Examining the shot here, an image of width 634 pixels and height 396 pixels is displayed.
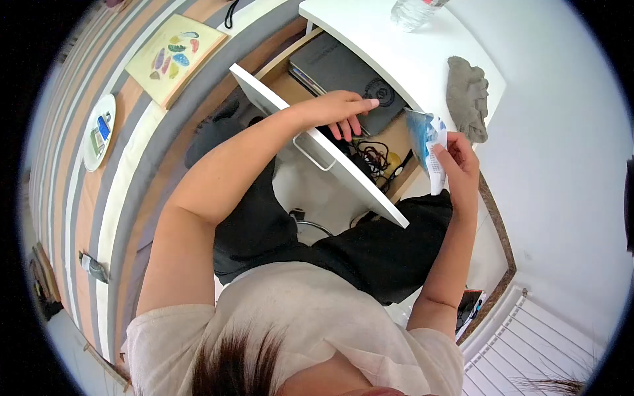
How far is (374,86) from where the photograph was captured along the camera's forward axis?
37.7 cm

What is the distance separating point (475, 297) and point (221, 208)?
1031mm

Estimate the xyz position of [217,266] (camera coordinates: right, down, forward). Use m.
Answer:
(-0.227, 0.122, 0.344)

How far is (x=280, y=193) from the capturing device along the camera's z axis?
2.467 ft

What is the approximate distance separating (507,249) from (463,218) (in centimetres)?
136.5

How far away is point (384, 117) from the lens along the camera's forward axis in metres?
0.396

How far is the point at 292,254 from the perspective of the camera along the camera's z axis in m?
0.482

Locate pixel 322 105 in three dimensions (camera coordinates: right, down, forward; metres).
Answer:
(-0.013, -0.140, 0.257)

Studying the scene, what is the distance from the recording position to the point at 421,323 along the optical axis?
0.293 metres

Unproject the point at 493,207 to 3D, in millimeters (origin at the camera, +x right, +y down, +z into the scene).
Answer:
(966, 15, 916)

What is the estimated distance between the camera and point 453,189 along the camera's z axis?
0.248 meters

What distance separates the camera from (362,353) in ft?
0.544

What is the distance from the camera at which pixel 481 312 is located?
3.812 ft

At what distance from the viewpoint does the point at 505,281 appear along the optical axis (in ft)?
3.885

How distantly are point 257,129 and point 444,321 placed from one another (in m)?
0.430

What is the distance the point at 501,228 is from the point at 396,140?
1129 millimetres
